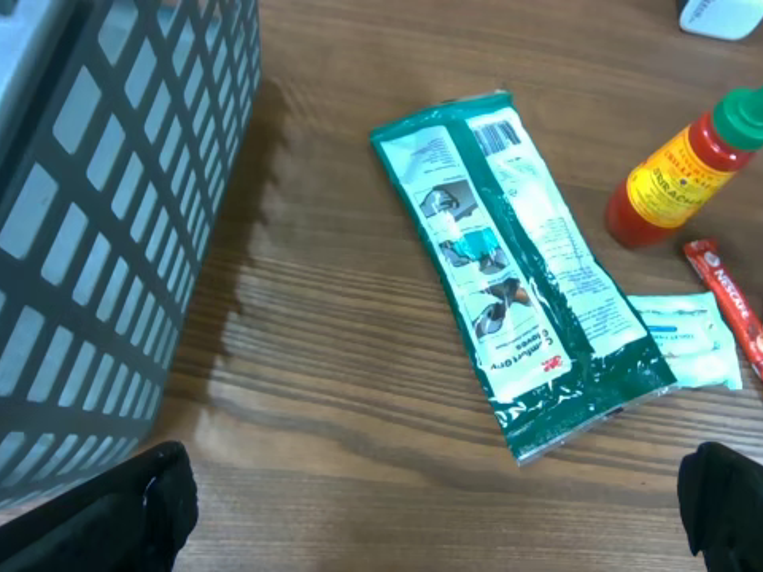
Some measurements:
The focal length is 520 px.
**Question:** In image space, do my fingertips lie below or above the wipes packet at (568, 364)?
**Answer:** below

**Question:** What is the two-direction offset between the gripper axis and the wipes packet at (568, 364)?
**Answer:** 8.9 centimeters to the right / 14.3 centimeters down

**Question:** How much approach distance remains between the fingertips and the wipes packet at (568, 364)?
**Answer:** 24.1 centimeters

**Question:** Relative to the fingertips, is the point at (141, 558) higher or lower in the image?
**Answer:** lower

